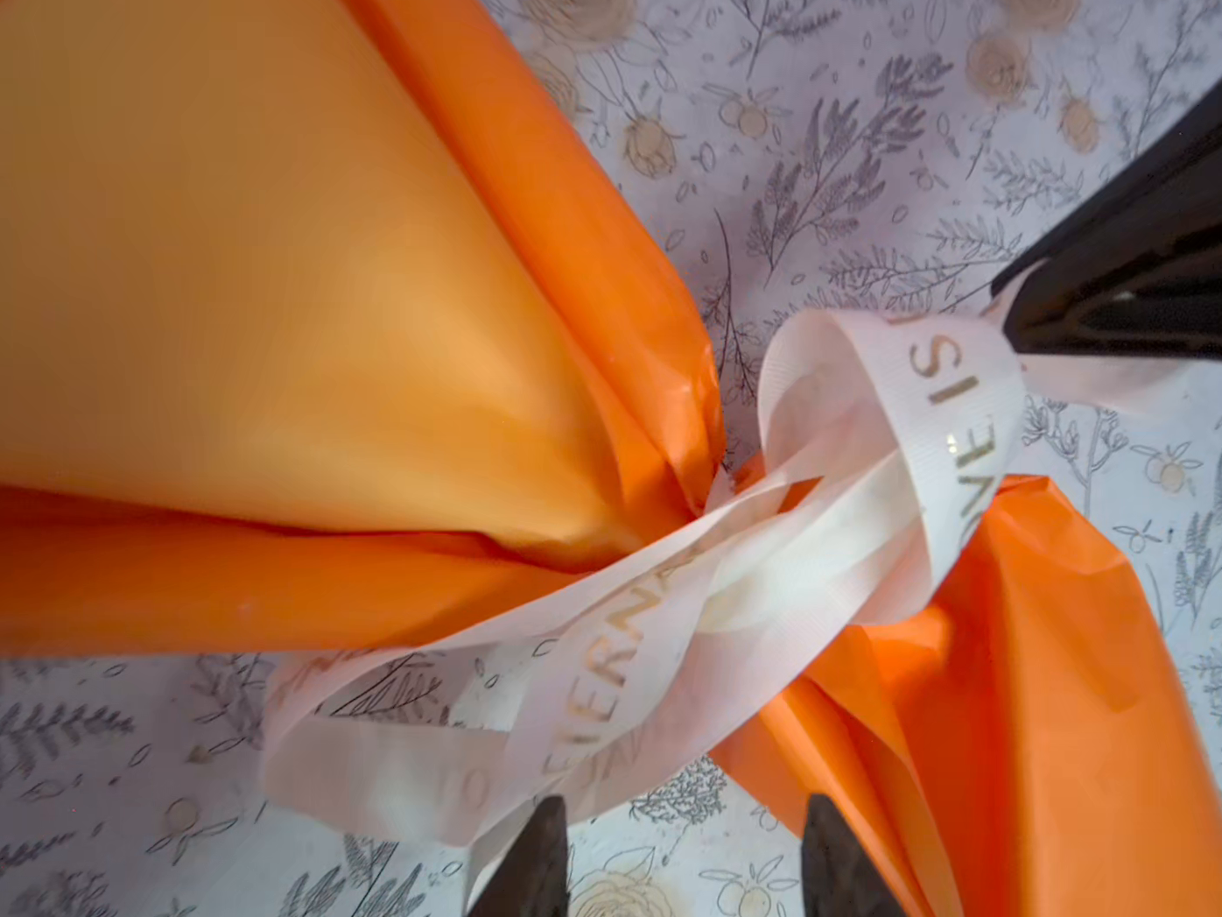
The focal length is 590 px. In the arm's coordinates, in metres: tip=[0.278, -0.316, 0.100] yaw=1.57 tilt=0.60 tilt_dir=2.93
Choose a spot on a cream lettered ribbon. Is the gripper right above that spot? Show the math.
Cream lettered ribbon: pixel (681, 636)
Where the gripper would land: (640, 699)
Gap right in the image ≈ 0.002 m
Gap up in the image ≈ 0.027 m
Image right, in the arm's axes = (cos(yaw), sin(yaw)) = (cos(1.57), sin(1.57)) = (0.001, 1.000)
Image up, in the arm's axes = (-sin(yaw), cos(yaw)) = (-1.000, 0.001)
Move = gap right × image right + gap up × image up = 0.002 × (0.001, 1.000) + 0.027 × (-1.000, 0.001) = (-0.027, 0.002) m
Target = tip + move = (0.278, -0.316) + (-0.027, 0.002) = (0.251, -0.314) m
Distance to move = √((-0.027)² + 0.002²) = 0.027 m
Lined up (within 0.02 m)? 0.027 ≥ 0.02, so no
